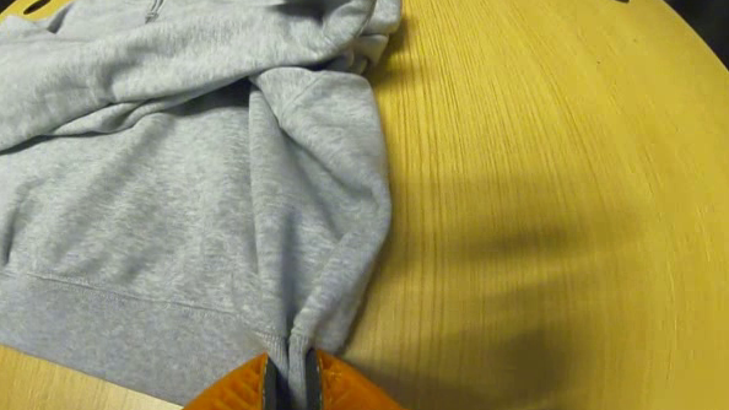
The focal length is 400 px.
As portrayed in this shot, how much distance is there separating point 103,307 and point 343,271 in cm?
12.2

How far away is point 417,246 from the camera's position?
0.661 feet

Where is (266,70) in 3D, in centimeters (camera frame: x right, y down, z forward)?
(-5.6, -9.1, 21.7)

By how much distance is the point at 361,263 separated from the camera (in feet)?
0.588

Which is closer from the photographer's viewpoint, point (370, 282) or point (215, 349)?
point (215, 349)

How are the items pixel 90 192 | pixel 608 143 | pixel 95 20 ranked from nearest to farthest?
pixel 90 192 → pixel 608 143 → pixel 95 20

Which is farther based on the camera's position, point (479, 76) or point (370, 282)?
point (479, 76)

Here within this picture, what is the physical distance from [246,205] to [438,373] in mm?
135

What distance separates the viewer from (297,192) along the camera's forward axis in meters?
0.194

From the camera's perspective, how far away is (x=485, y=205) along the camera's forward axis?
0.217 m

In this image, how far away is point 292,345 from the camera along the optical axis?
147 mm

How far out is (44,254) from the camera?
0.550 ft

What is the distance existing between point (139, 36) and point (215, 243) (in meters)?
0.159

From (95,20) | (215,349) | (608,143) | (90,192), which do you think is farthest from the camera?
(95,20)

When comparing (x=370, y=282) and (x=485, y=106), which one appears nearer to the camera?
(x=370, y=282)

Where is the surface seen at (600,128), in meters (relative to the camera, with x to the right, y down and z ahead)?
(0.183, -0.062, 0.255)

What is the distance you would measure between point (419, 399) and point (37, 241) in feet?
0.754

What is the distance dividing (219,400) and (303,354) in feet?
0.153

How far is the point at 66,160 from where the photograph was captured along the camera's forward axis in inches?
8.02

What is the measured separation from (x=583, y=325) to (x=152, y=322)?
8.65 inches

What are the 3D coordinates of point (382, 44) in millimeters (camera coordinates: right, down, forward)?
(17, -126, 256)

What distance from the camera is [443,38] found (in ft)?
0.981

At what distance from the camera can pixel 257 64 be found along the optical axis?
8.40 inches
